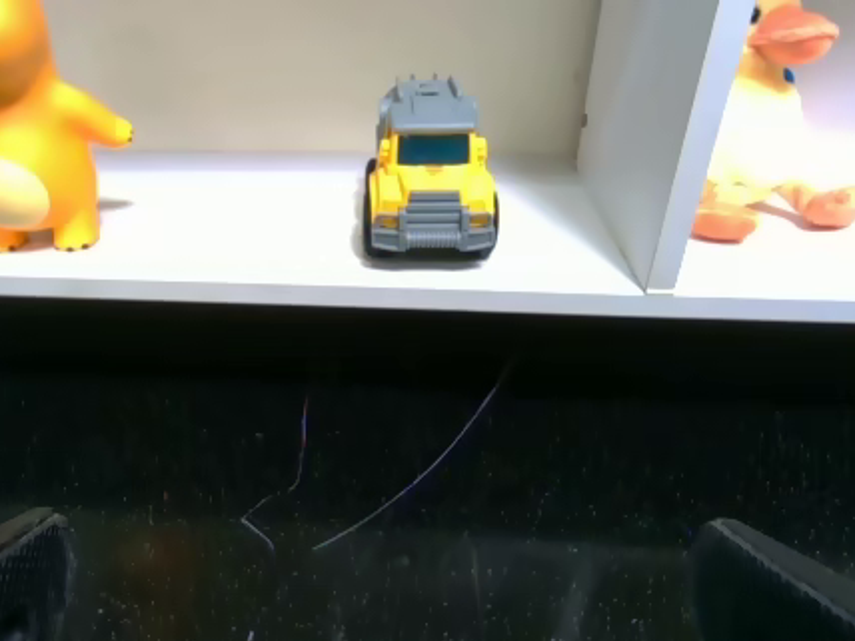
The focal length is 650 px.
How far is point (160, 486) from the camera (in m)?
0.328
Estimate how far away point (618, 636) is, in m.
0.253
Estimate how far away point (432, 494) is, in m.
0.321
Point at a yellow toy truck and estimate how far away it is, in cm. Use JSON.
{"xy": [428, 188], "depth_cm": 28.3}
